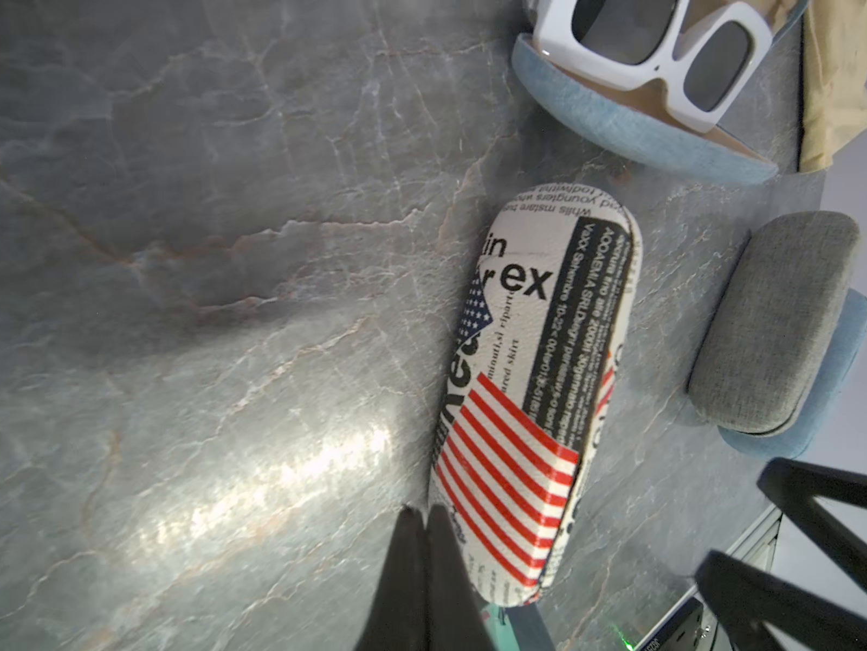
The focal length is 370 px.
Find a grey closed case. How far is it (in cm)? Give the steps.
Location: (772, 327)
Opposite edges: (730, 429), (821, 211)
Apparent span = √((821 - 730)² + (429 - 211)²) = 236 px
True span ≈ 15.6 cm
Distance from the camera = focal length · true span / apparent span = 370 · 15.6 / 236 = 24.5 cm
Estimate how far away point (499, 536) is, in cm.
14.1
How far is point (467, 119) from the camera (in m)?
0.152
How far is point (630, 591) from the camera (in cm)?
31.2
